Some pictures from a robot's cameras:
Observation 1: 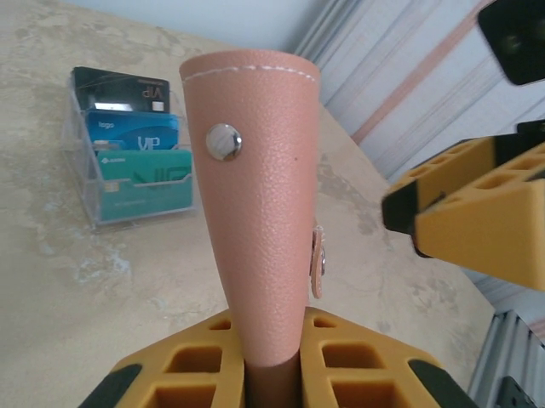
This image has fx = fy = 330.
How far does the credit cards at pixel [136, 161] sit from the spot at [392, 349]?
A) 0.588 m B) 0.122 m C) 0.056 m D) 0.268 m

D) 0.268 m

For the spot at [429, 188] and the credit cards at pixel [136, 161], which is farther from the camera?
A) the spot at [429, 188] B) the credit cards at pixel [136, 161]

B) the credit cards at pixel [136, 161]

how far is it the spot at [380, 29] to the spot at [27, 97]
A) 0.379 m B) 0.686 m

B) 0.686 m

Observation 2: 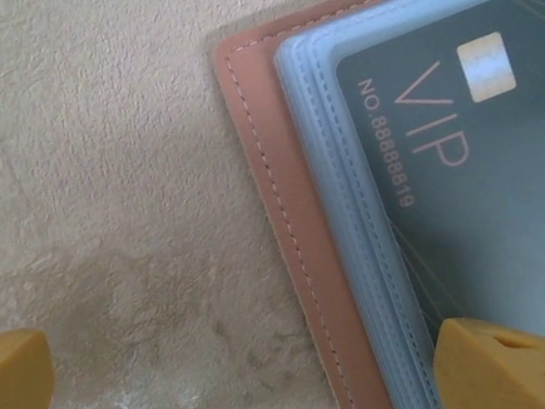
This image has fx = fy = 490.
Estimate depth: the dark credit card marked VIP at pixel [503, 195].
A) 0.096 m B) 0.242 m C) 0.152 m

A) 0.096 m

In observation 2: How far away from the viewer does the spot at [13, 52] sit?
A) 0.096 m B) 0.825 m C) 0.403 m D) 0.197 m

A) 0.096 m

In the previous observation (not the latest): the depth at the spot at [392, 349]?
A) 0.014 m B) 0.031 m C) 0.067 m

C) 0.067 m

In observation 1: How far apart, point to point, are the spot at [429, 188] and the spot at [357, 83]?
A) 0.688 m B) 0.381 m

A) 0.688 m

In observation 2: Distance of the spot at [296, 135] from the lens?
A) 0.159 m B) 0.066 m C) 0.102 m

C) 0.102 m

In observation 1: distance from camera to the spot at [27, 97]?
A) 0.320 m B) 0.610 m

A) 0.320 m

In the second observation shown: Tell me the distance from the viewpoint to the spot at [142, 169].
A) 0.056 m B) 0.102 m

B) 0.102 m

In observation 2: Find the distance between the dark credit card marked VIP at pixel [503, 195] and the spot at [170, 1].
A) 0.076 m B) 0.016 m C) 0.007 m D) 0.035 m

A) 0.076 m

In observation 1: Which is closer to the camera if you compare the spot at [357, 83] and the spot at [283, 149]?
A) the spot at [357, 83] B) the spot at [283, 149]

B) the spot at [283, 149]

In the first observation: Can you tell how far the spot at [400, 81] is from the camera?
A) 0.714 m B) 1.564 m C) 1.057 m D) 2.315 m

A) 0.714 m

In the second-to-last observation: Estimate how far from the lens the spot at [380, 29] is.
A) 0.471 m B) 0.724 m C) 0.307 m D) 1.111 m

B) 0.724 m

